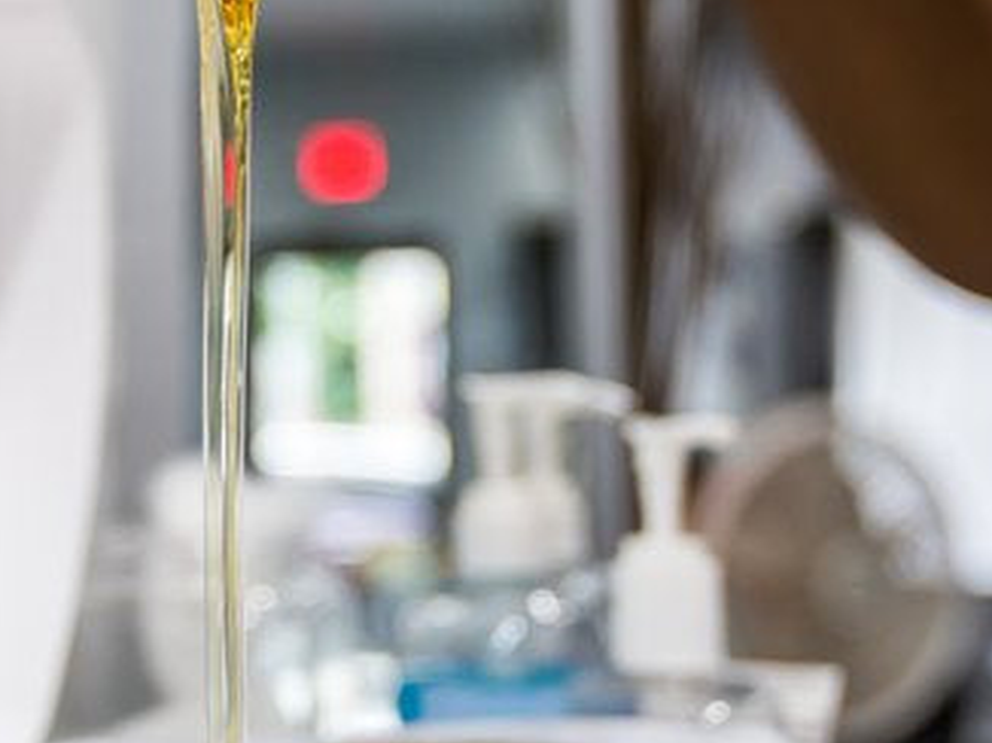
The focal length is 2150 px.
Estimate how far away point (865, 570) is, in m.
1.473
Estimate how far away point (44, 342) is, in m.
0.924
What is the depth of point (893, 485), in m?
1.487
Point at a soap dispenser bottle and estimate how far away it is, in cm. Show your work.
Pixel: (512, 564)
Endpoints: (485, 714), (549, 373)
Size in pixels = √((549 - 485)² + (714 - 373)²) = 347 px
Physical size ≈ 18.0 cm
Depth = focal length · physical size / size in pixels = 2150 · 18.0 / 347 = 111.5 cm
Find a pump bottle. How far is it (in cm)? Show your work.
Pixel: (667, 558)
Endpoints: (664, 677), (670, 415)
Size in pixels = √((670 - 664)² + (677 - 415)²) = 262 px
Physical size ≈ 12.4 cm
Depth = focal length · physical size / size in pixels = 2150 · 12.4 / 262 = 101.8 cm
